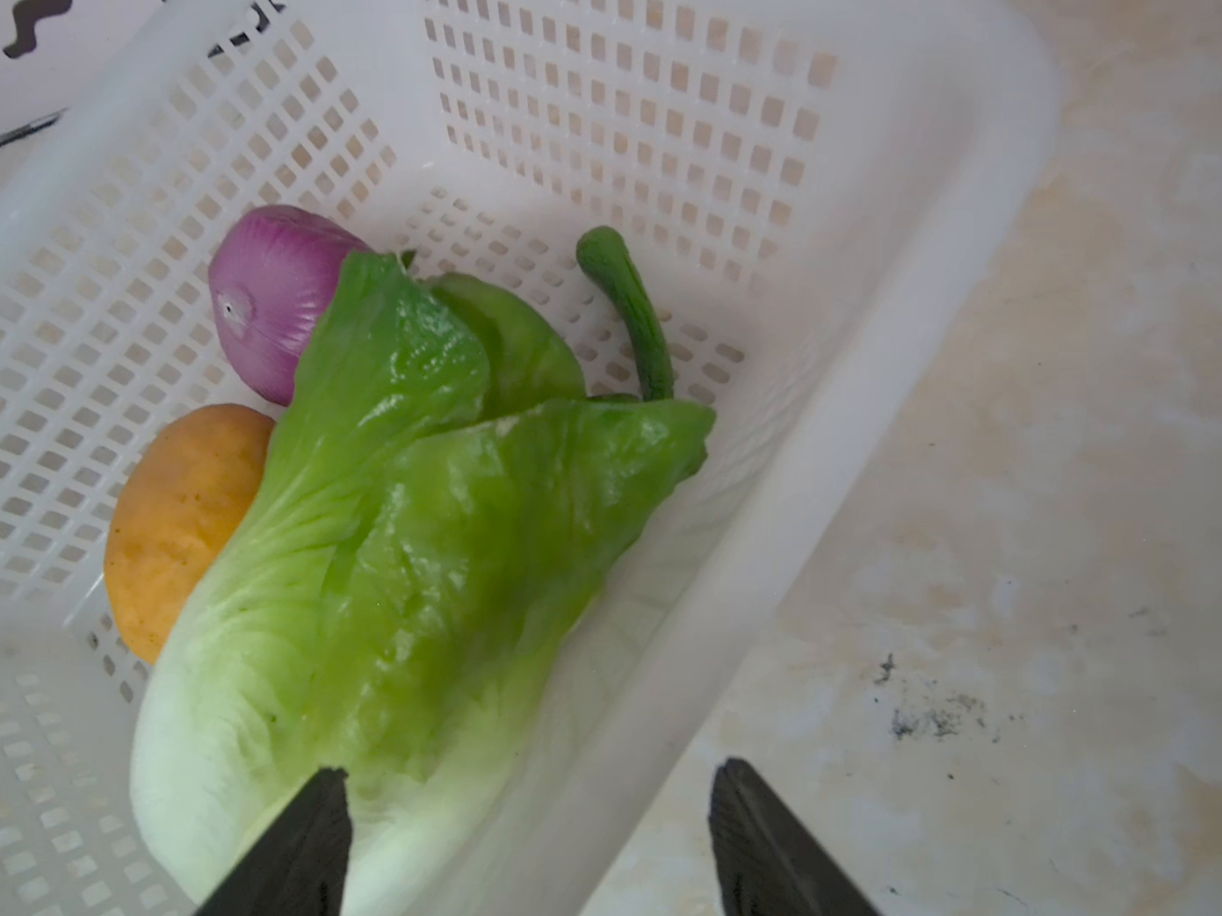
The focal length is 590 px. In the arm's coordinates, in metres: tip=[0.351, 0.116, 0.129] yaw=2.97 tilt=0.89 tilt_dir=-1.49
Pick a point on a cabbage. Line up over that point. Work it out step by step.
Cabbage: pixel (456, 497)
Where the gripper would land: (621, 751)
Offset right in the picture: about -0.015 m
Offset up in the picture: about 0.049 m
Picture right, in the arm's axes = (cos(yaw), sin(yaw)) = (cos(2.97), sin(2.97)) = (-0.985, 0.171)
Picture up, in the arm's axes = (-sin(yaw), cos(yaw)) = (-0.171, -0.985)
Move = offset right * picture right + offset up * picture up = -0.015 * (-0.985, 0.171) + 0.049 * (-0.171, -0.985) = (0.006, -0.051) m
Goal = tip + move = (0.351, 0.116) + (0.006, -0.051) = (0.357, 0.065) m
Length of the move = sqrt(0.006^2 + (-0.051)^2) = 0.051 m
Lined up to begin with (within 0.02 m)? 0.051 >= 0.02, so no
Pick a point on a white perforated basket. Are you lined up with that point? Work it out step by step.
White perforated basket: pixel (801, 120)
Where the gripper would land: (621, 751)
Offset right in the picture: about 0.073 m
Offset up in the picture: about 0.165 m
Picture right, in the arm's axes = (cos(yaw), sin(yaw)) = (cos(2.97), sin(2.97)) = (-0.985, 0.171)
Picture up, in the arm's axes = (-sin(yaw), cos(yaw)) = (-0.171, -0.985)
Move = offset right * picture right + offset up * picture up = 0.073 * (-0.985, 0.171) + 0.165 * (-0.171, -0.985) = (-0.100, -0.150) m
Goal = tip + move = (0.351, 0.116) + (-0.100, -0.150) = (0.251, -0.034) m
Length of the move = sqrt((-0.100)^2 + (-0.150)^2) = 0.180 m
Lined up (within 0.02 m)? 0.180 >= 0.02, so no
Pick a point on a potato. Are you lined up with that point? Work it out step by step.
Potato: pixel (192, 486)
Where the gripper would land: (621, 751)
Offset right in the picture: about -0.130 m
Offset up in the picture: about 0.078 m
Picture right, in the arm's axes = (cos(yaw), sin(yaw)) = (cos(2.97), sin(2.97)) = (-0.985, 0.171)
Picture up, in the arm's axes = (-sin(yaw), cos(yaw)) = (-0.171, -0.985)
Move = offset right * picture right + offset up * picture up = -0.130 * (-0.985, 0.171) + 0.078 * (-0.171, -0.985) = (0.115, -0.099) m
Goal = tip + move = (0.351, 0.116) + (0.115, -0.099) = (0.466, 0.017) m
Length of the move = sqrt(0.115^2 + (-0.099)^2) = 0.152 m
Lined up (within 0.02 m)? 0.152 >= 0.02, so no
